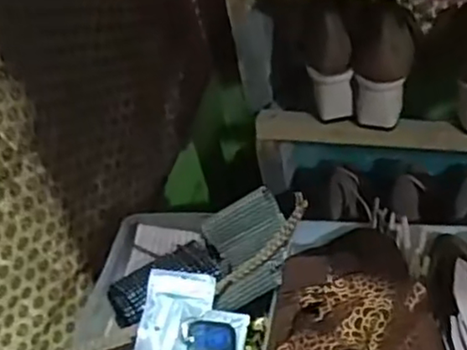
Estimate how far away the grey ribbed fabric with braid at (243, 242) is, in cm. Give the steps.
Endpoints: (244, 196), (244, 305)
Real span ≈ 11.9 cm
Span in the image = 305 − 196 = 109 px
Focal length ≈ 640 px
Distance = focal length × real span / span in the image = 640 × 11.9 / 109 = 69.9 cm
